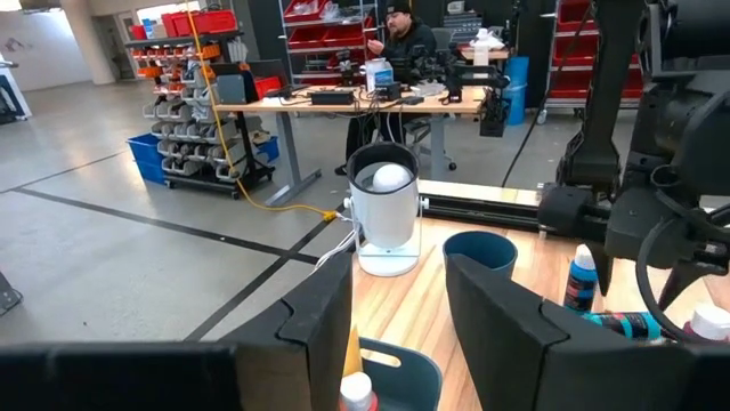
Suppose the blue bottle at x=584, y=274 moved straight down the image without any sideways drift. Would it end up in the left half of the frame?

no

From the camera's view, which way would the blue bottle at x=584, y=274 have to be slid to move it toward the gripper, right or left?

left

